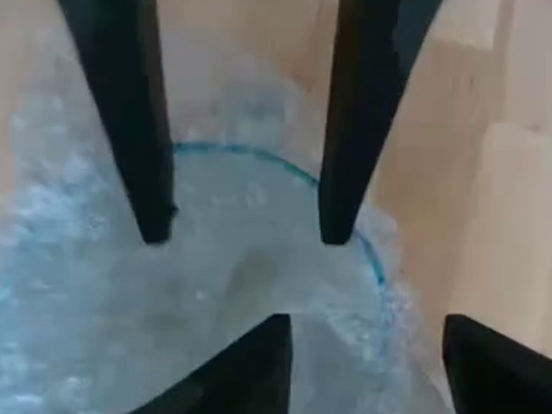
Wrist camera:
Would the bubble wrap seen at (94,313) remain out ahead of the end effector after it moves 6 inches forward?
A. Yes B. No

B

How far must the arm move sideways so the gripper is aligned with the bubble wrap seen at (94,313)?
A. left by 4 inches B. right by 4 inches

A

